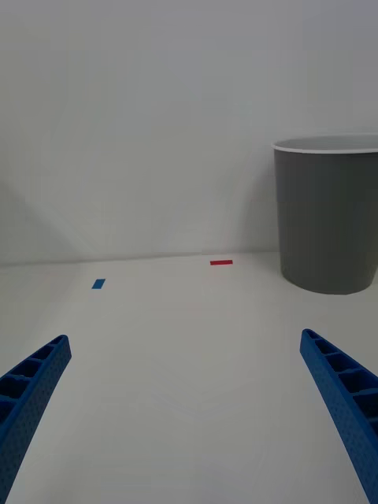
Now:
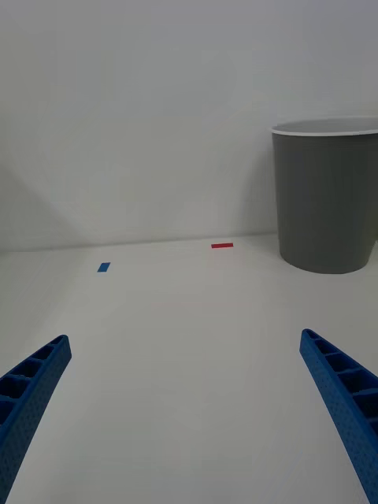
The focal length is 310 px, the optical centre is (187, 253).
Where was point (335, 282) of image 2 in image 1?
[338, 302]
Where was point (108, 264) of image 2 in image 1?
[103, 280]
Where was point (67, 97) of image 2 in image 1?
[67, 111]
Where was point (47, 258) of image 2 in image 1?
[42, 272]
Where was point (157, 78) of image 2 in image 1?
[159, 93]
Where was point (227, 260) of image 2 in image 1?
[227, 277]
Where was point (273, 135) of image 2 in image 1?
[275, 152]
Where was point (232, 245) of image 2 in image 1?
[232, 262]
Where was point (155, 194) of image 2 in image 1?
[154, 209]
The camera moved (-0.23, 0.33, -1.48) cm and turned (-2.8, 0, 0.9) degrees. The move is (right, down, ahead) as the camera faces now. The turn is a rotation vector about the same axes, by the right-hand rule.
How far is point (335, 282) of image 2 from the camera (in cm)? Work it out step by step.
In image 1: (338, 302)
Lens distortion: small
Without the rotation = (338, 302) rotated by (2.8, 0, -0.9) degrees = (338, 284)
Parallax in x = 338 − 335 = 3 px, too small to triangulate
Estimated depth ≈ 50.0 cm
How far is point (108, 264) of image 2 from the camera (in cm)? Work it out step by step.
In image 1: (103, 280)
Lens distortion: small
Without the rotation = (103, 280) rotated by (2.8, 0, -0.9) degrees = (104, 266)
Parallax in x = 104 − 108 = -4 px, too small to triangulate
Estimated depth ≈ 62.7 cm
